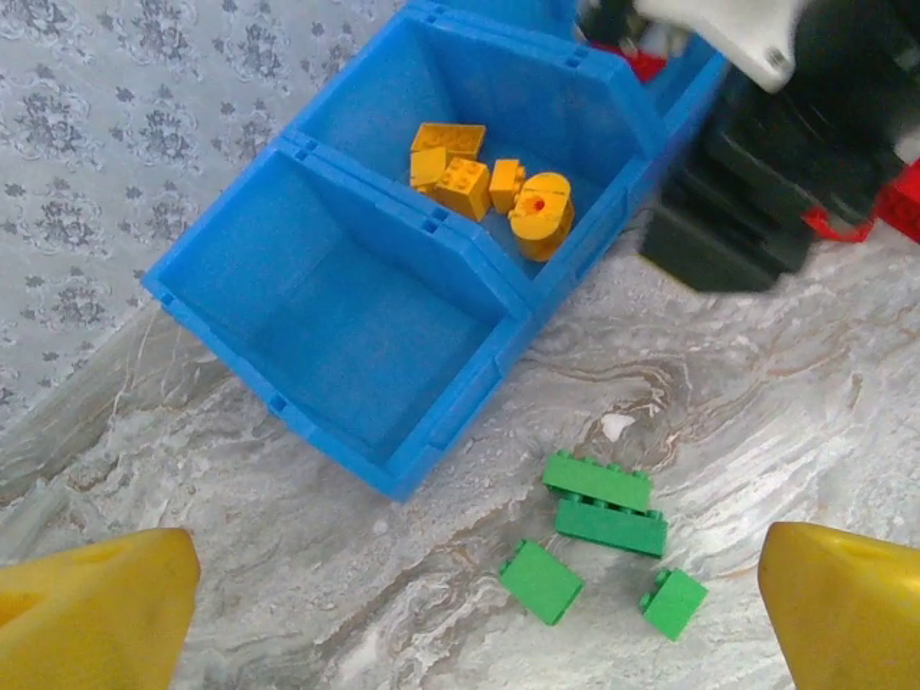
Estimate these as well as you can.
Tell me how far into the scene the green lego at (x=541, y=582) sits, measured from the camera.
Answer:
Around 0.326 metres.
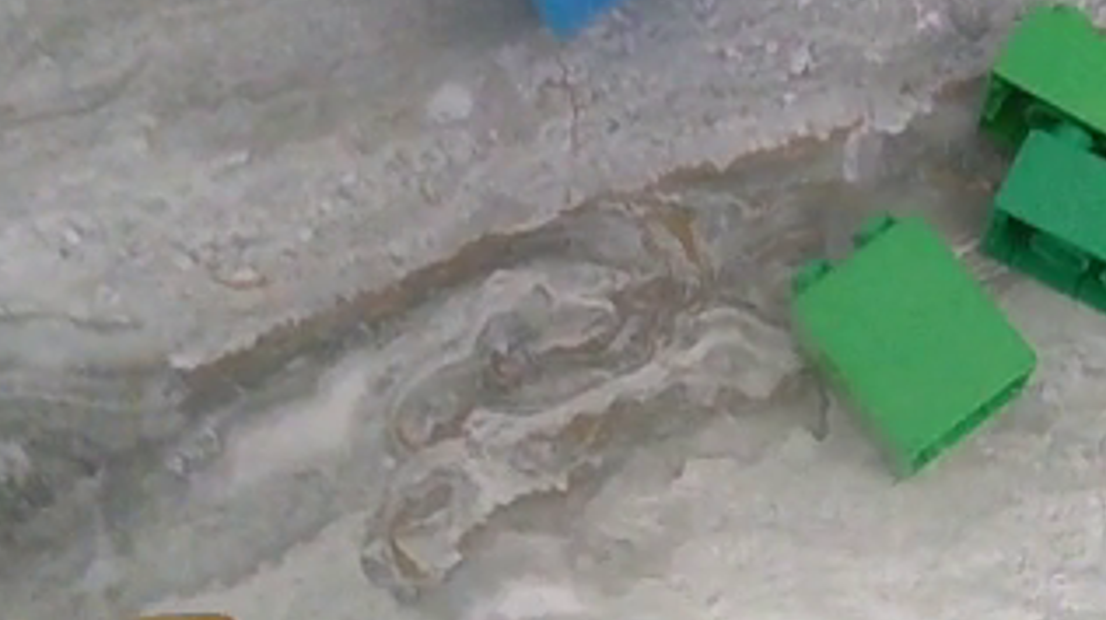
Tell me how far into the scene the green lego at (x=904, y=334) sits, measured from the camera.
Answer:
Around 0.265 metres.
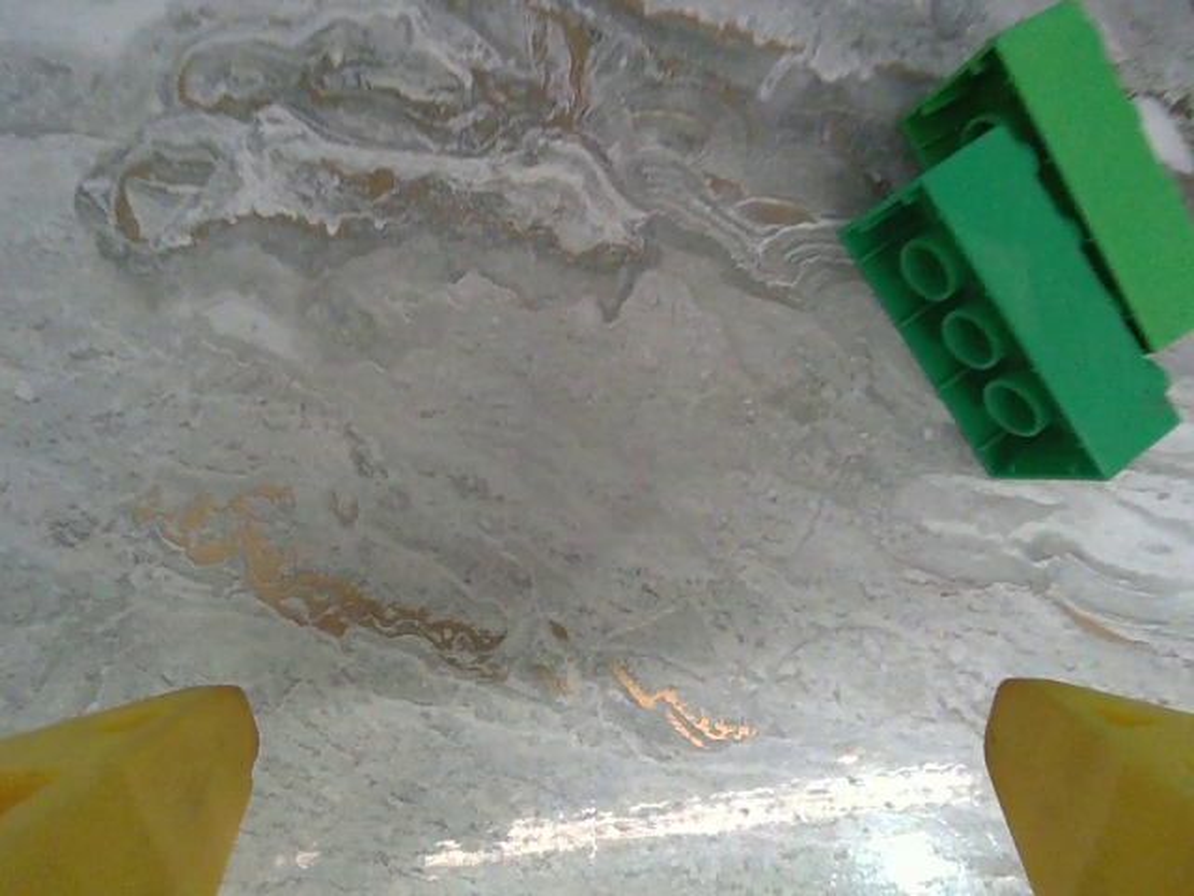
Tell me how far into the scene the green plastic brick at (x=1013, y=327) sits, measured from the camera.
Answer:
Around 0.127 metres.
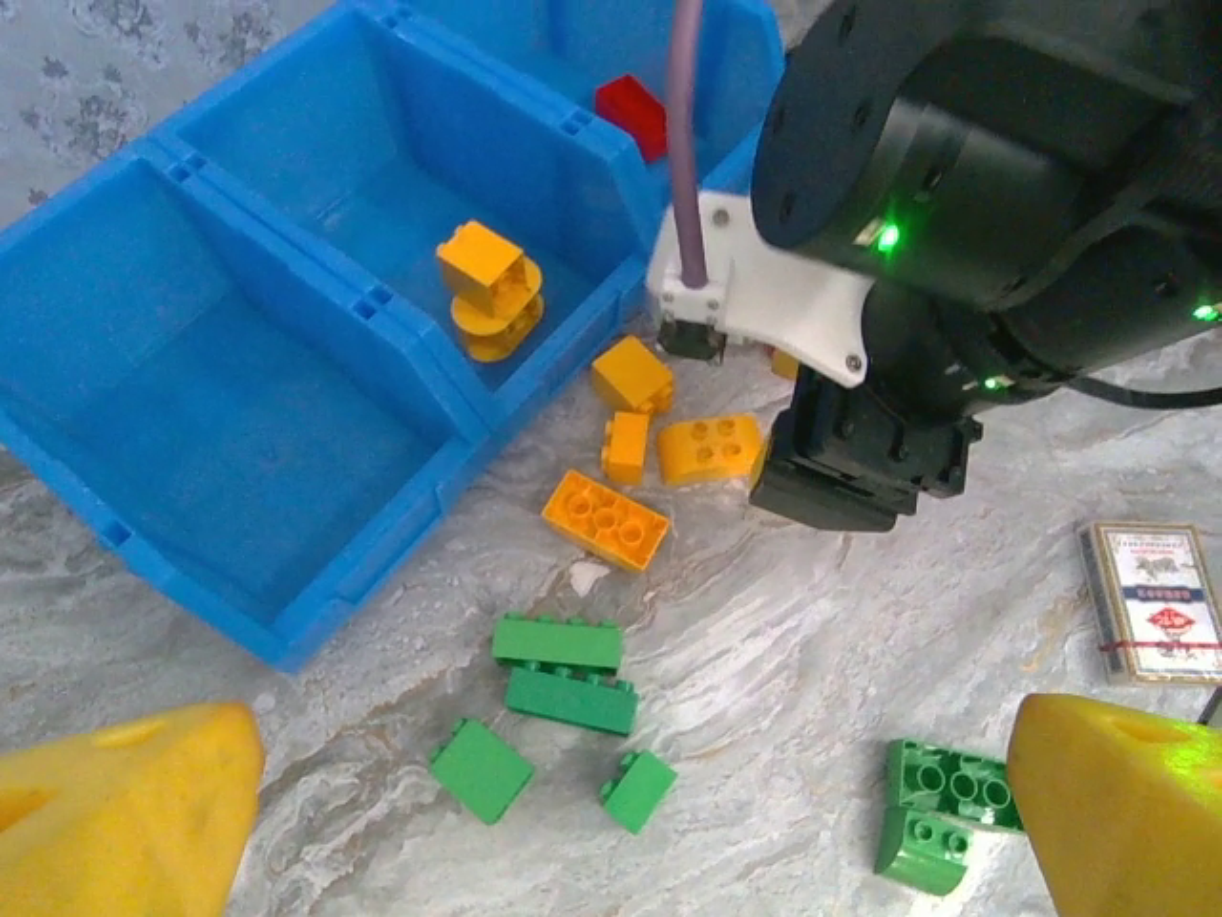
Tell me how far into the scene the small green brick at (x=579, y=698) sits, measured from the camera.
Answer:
Around 0.363 metres.
